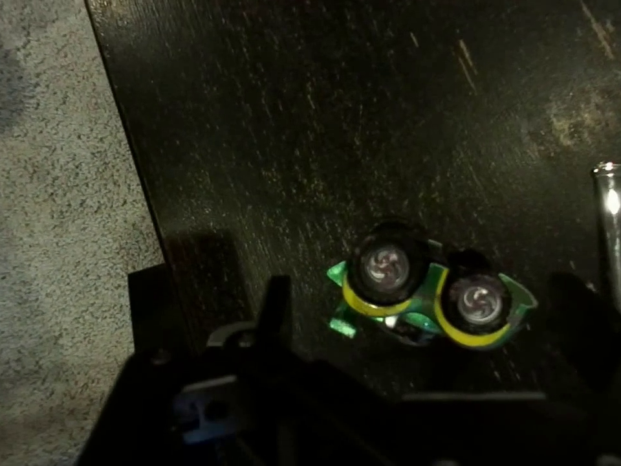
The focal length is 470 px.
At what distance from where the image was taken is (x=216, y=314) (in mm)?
257

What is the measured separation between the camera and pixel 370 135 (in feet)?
0.85

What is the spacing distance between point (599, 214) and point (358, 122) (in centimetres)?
13.3

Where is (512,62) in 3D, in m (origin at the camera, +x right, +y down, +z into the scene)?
(0.110, -0.093, 0.254)

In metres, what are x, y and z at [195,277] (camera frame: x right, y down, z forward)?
(-0.062, 0.025, 0.262)

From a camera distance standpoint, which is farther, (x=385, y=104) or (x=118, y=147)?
(x=118, y=147)

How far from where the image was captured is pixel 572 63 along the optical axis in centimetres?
24.8

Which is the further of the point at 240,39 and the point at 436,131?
the point at 240,39

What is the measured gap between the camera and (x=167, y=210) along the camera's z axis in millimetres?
271

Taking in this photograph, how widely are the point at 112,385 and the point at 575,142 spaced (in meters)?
0.65

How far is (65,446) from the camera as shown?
2.225ft

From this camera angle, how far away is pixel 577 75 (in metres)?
0.25

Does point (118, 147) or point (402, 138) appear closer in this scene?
point (402, 138)

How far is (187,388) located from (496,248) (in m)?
0.18

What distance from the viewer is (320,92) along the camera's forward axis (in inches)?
10.55

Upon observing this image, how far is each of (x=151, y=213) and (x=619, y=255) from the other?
0.813 ft

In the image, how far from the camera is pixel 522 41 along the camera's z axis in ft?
0.83

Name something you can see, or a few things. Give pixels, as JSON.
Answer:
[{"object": "green toy car", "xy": [430, 293]}]
